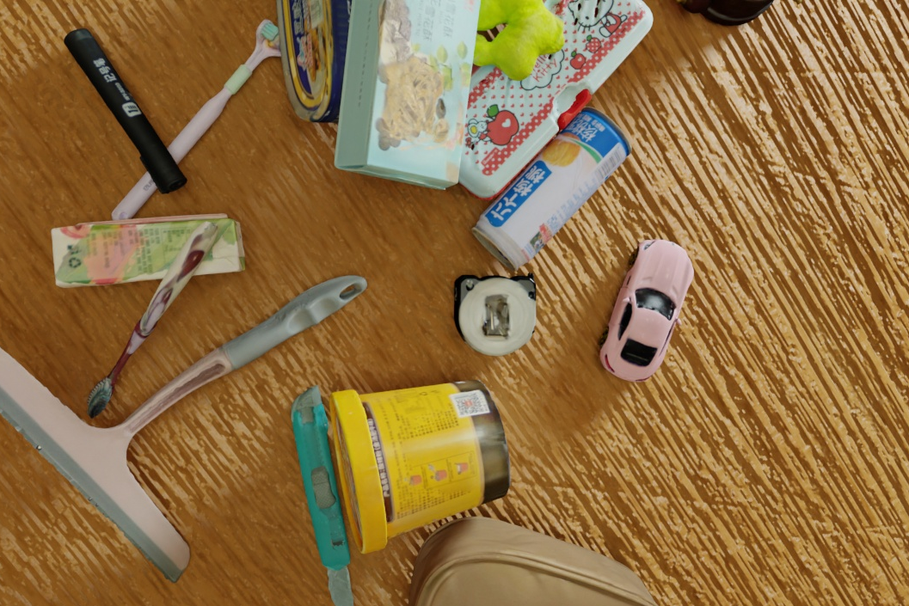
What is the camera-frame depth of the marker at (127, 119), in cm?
57.0
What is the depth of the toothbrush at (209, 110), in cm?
58.9
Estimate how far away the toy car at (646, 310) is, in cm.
65.7
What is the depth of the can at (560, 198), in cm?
62.5
